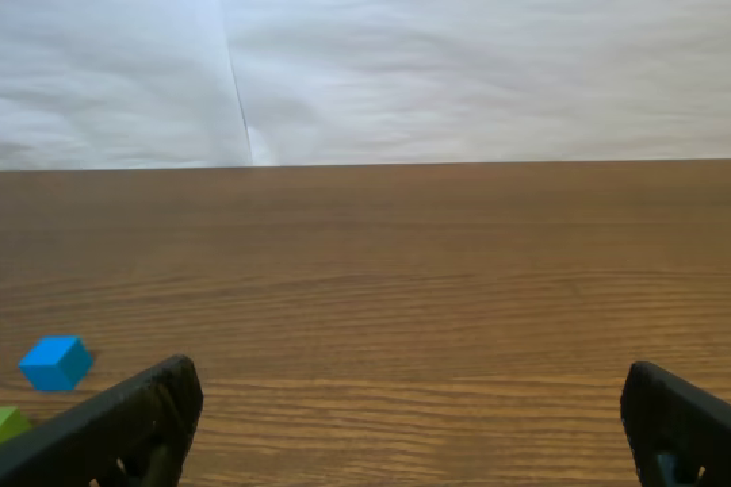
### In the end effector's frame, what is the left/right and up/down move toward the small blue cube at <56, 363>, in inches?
Left by 9.6 in and down by 5.4 in

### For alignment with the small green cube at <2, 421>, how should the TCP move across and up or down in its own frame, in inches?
Left by 9.4 in and down by 5.4 in

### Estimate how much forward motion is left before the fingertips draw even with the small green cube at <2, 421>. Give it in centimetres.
About 10.1 cm

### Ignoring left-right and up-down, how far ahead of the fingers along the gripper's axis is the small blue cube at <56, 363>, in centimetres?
About 14.9 cm

